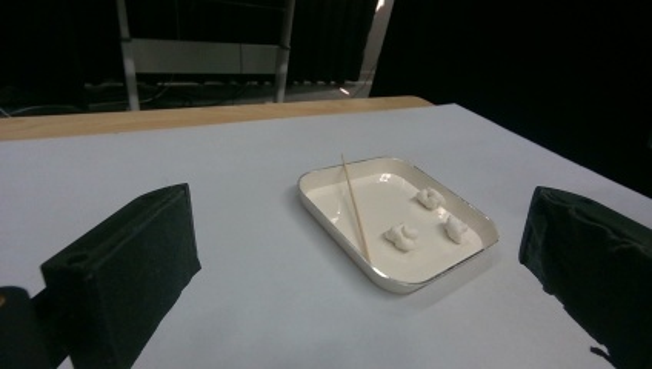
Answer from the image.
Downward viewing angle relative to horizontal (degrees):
33
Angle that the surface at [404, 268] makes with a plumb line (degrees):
89
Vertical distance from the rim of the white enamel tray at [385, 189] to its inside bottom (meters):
0.016
